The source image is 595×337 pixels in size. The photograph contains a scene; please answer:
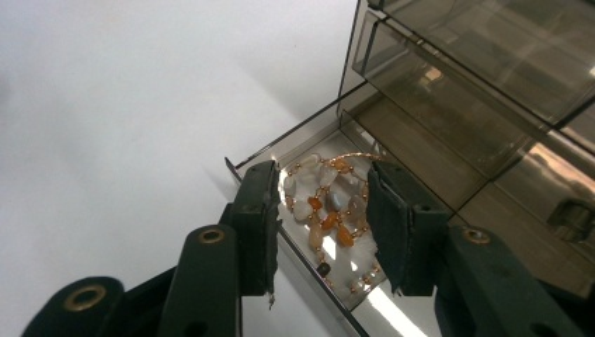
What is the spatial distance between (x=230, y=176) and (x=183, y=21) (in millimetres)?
135

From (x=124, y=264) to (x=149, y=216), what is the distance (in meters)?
0.024

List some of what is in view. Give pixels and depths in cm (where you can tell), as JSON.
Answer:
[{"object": "bead necklace", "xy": [329, 207]}, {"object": "open drawer", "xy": [392, 309], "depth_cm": 13.2}]

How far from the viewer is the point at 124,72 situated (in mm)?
198

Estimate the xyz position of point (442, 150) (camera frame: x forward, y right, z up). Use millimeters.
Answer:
(167, 80, 9)

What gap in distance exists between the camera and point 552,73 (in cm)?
8.8

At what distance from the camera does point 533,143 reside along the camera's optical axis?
0.098m

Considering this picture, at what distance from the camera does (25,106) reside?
0.602 feet

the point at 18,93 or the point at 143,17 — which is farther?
the point at 143,17

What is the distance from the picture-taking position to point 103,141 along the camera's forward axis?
0.172m

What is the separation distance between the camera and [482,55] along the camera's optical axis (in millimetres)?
101

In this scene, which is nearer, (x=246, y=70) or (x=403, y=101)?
(x=403, y=101)

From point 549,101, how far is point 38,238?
213mm

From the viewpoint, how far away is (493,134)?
0.108 meters

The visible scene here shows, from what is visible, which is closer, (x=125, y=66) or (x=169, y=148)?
(x=169, y=148)

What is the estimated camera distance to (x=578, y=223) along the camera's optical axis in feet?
0.306

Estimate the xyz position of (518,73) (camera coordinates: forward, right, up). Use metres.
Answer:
(0.094, 0.069, 0.029)

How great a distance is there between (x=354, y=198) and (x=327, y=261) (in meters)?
0.032
